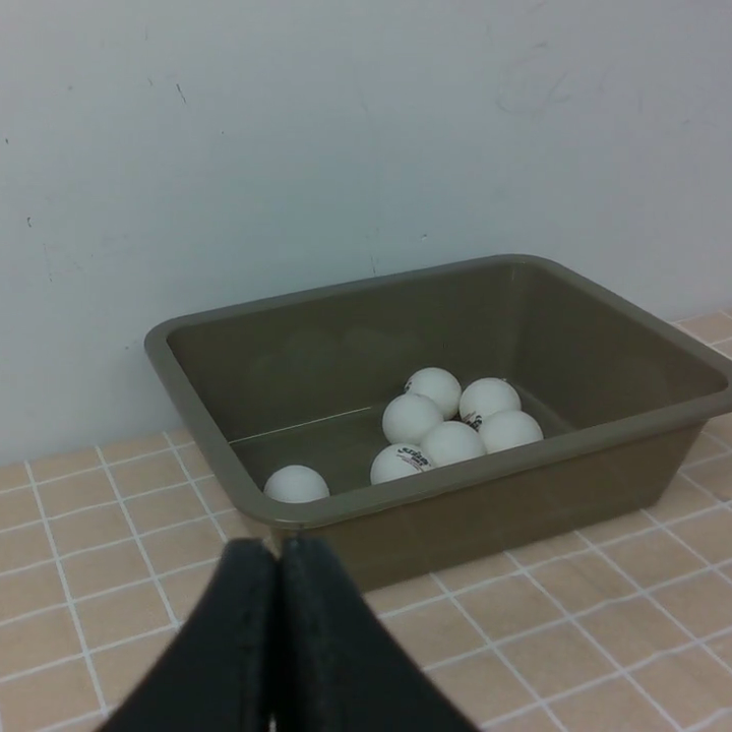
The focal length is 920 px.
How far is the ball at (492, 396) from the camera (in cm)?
60.8
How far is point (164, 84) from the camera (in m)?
0.543
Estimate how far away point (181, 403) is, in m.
0.519
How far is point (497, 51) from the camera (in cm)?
60.3
